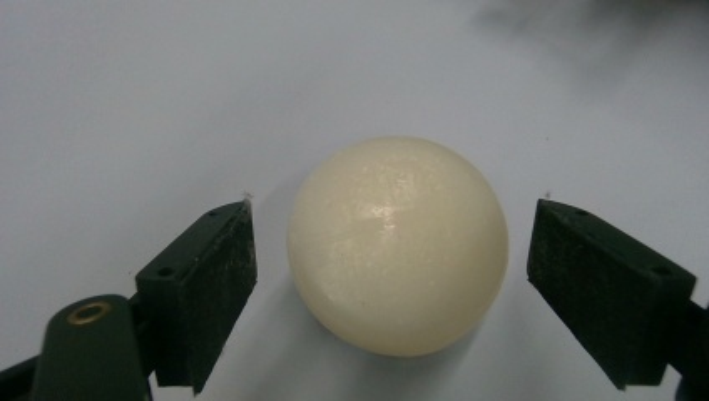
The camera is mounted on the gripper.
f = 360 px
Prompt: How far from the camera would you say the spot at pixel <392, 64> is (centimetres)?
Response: 17.5 cm

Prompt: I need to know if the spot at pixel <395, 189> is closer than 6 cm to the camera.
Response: no

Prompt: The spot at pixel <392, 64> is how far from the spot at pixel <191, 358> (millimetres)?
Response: 152 mm

